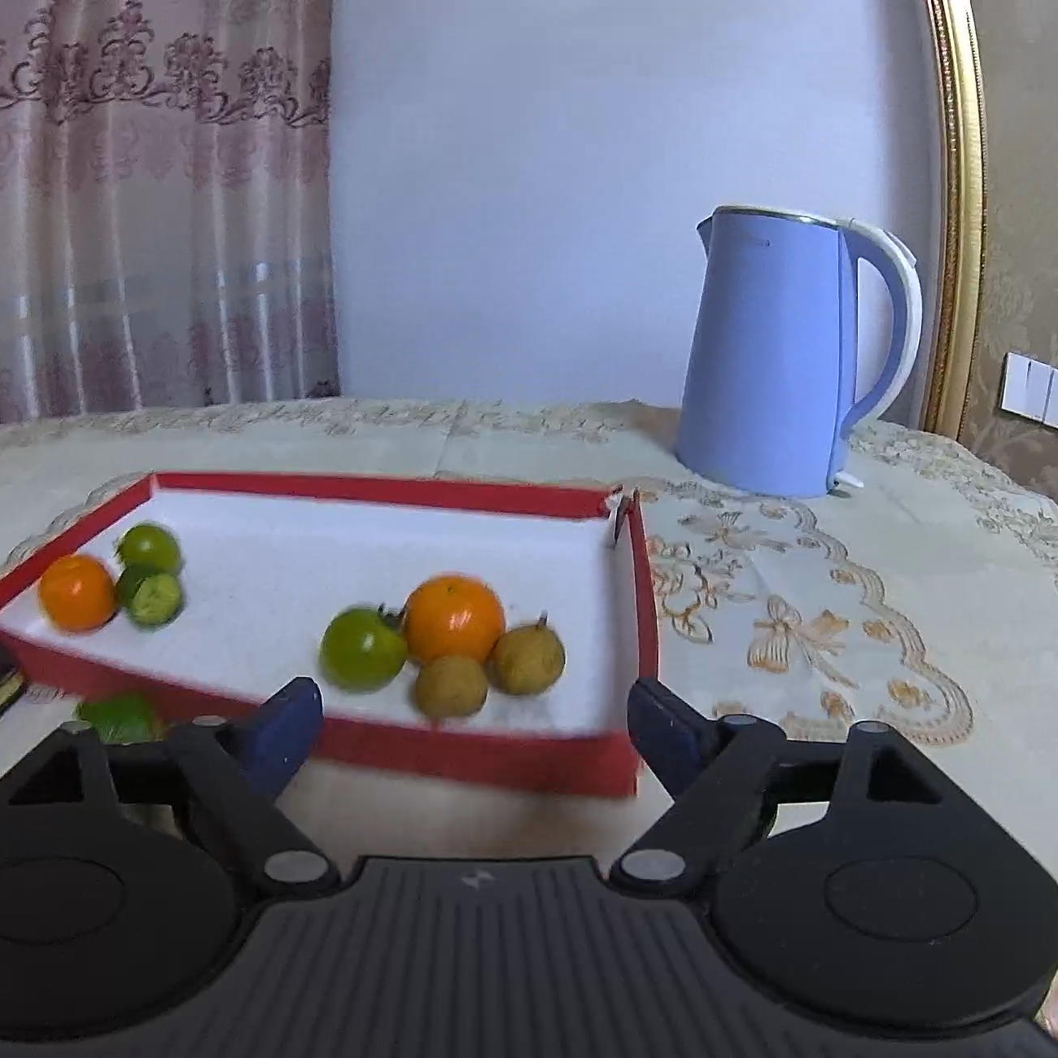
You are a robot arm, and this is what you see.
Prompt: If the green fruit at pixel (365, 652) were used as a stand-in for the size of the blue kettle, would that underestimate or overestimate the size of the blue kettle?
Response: underestimate

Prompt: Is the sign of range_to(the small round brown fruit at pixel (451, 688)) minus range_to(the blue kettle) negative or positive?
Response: negative

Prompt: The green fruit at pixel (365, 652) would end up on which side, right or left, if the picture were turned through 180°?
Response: right

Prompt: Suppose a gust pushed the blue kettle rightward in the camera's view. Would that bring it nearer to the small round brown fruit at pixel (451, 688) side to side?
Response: no

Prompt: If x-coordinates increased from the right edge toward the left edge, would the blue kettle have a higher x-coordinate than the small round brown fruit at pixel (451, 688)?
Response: no

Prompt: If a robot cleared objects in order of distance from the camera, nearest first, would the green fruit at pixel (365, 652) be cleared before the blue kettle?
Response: yes

